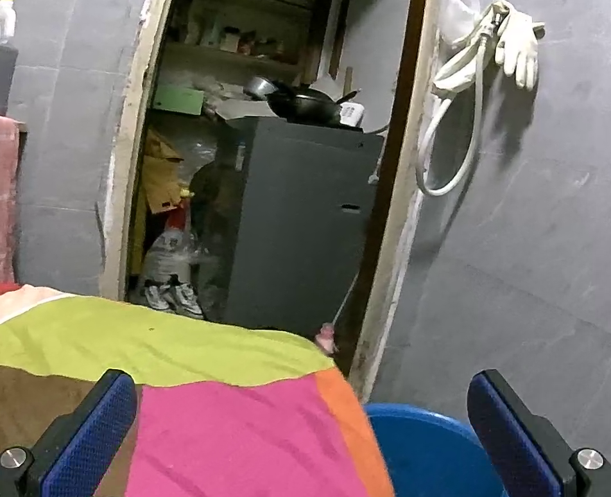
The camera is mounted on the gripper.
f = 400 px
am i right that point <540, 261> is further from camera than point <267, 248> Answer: no
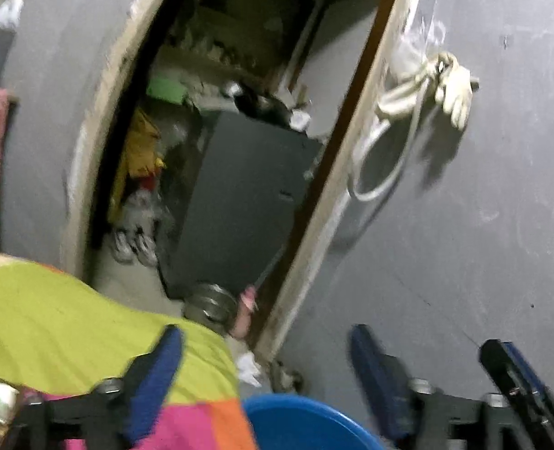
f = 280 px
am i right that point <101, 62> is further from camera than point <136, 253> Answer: no
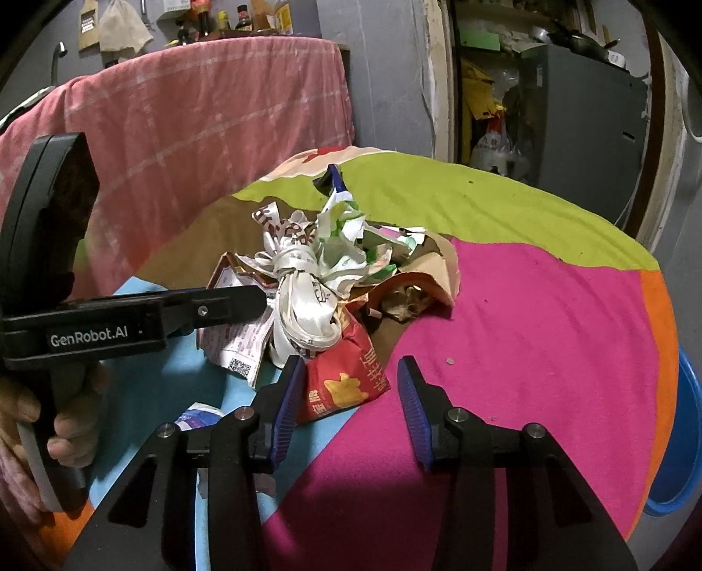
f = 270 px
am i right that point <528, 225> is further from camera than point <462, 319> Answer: yes
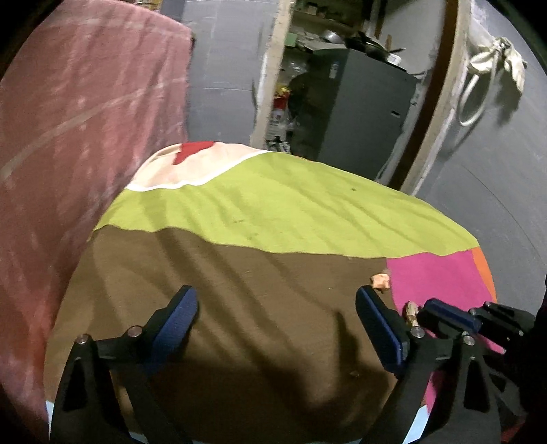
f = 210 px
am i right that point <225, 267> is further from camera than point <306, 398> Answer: yes
